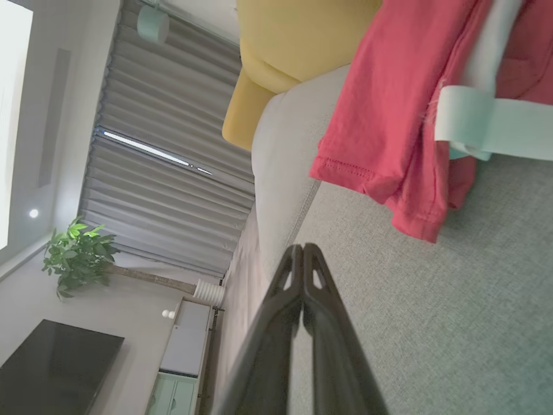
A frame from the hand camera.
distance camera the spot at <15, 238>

3.19 m

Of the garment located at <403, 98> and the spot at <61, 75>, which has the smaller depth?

the garment located at <403, 98>

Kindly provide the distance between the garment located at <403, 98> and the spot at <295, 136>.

0.60 m

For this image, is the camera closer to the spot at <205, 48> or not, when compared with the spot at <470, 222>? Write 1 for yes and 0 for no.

0

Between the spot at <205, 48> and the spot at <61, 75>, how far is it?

1.48 m

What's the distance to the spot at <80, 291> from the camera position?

3.11 m

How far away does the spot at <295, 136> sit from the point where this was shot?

0.75 m

